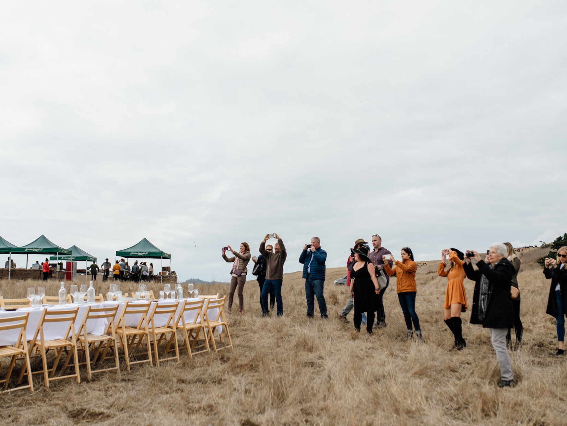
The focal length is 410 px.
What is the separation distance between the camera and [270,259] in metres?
9.71

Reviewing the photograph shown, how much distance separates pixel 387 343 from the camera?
22.2 ft

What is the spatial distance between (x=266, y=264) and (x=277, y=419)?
6.49m

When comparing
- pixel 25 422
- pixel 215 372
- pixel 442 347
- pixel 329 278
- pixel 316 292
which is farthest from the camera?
pixel 329 278

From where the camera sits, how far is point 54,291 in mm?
14108

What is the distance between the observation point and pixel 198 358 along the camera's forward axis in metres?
6.15

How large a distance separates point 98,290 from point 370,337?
1240 cm

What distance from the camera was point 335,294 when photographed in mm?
13654

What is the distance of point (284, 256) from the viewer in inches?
377

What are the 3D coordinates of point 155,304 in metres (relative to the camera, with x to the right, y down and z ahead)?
(-1.90, 1.36, 6.01)

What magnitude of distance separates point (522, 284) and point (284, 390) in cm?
1267

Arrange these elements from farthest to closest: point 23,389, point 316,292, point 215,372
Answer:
1. point 316,292
2. point 215,372
3. point 23,389

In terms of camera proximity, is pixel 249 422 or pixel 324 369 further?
pixel 324 369

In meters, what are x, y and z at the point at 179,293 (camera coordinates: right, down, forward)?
(-1.95, 1.51, 7.60)

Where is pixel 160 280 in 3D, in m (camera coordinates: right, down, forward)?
(-7.17, 3.93, 23.52)

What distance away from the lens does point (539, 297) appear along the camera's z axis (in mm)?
11133

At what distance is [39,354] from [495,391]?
5943 mm

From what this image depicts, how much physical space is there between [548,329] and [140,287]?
7.77m

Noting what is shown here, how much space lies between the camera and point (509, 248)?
6.04 metres

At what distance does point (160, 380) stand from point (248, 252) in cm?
519

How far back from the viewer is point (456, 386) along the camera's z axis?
4.67 m

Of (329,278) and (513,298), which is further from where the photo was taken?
(329,278)

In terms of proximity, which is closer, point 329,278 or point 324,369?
point 324,369
